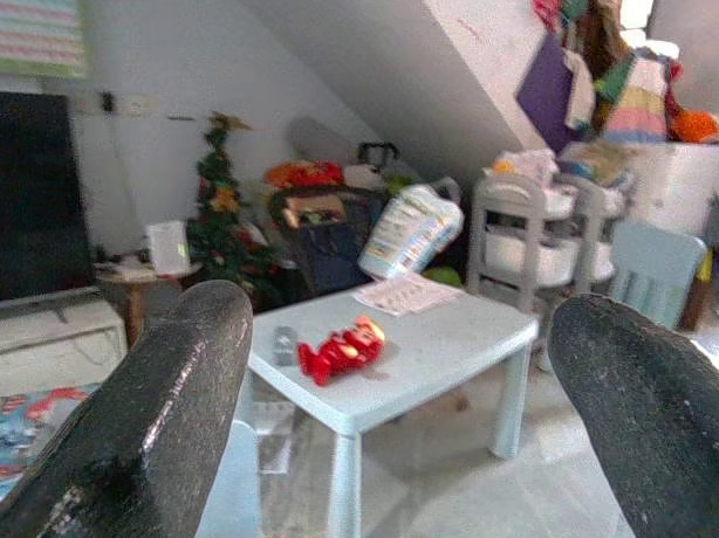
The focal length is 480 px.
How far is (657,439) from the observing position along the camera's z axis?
6.8cm

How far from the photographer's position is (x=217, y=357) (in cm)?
7.8

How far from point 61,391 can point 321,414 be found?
0.820 m

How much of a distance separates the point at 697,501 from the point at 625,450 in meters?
0.013

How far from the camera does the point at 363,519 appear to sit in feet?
3.808

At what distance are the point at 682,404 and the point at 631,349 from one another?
0.012 m

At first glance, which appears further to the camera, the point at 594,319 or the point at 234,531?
the point at 234,531

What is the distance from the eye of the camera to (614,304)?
0.292ft

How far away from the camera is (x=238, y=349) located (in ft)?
0.298

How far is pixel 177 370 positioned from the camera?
68mm

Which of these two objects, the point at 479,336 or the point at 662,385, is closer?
the point at 662,385

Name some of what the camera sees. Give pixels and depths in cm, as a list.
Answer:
- wrapper (340,350): 94.3 cm

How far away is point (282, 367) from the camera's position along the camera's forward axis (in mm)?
993

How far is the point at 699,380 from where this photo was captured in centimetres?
6.7

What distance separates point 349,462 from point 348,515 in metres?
0.118

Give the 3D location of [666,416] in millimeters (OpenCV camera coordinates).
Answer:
(44, 21, 67)

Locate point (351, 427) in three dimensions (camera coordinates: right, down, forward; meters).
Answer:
(-0.014, 0.288, 0.864)

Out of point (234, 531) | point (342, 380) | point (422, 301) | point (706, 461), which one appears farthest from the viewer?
point (422, 301)
